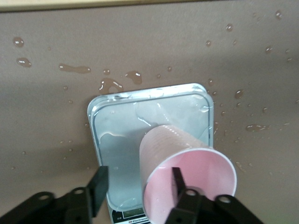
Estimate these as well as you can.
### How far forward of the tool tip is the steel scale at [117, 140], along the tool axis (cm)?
around 4.3 cm

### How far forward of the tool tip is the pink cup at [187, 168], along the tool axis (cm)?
around 4.1 cm

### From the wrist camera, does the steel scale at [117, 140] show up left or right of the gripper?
left

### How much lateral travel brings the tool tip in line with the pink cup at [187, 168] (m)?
right: 0.051 m

